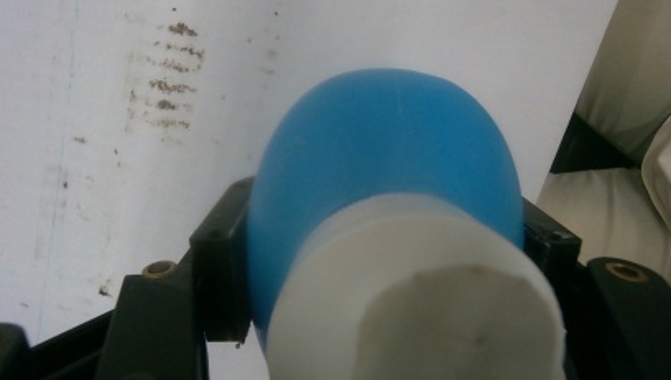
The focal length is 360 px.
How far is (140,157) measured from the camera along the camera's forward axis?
0.718 feet

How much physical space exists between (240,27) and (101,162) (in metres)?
0.12

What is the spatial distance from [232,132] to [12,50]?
139 millimetres

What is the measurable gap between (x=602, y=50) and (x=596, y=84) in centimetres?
3.5

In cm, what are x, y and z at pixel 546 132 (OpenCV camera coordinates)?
(12.8, -3.5, 21.6)

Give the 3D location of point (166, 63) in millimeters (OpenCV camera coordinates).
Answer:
(-100, -75, 208)

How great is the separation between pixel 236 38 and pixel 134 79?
0.07 m

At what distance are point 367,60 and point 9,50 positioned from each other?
213mm

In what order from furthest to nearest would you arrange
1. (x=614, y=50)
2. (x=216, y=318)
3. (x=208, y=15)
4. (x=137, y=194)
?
(x=614, y=50), (x=137, y=194), (x=208, y=15), (x=216, y=318)

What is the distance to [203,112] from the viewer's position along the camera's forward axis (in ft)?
0.70

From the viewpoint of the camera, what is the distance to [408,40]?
0.20 metres

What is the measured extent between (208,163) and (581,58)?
0.757 ft

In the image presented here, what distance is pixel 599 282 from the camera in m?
0.07

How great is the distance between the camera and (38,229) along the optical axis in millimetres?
229

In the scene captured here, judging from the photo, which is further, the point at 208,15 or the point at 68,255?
the point at 68,255

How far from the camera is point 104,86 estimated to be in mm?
211

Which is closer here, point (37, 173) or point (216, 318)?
point (216, 318)

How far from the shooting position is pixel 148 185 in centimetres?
22.3

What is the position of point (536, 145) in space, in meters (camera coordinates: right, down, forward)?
(0.122, -0.027, 0.218)

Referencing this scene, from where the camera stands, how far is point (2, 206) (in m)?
0.23

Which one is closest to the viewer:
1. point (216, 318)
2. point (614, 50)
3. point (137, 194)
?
point (216, 318)

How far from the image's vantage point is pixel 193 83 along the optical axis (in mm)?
210

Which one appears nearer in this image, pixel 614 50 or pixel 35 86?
pixel 35 86
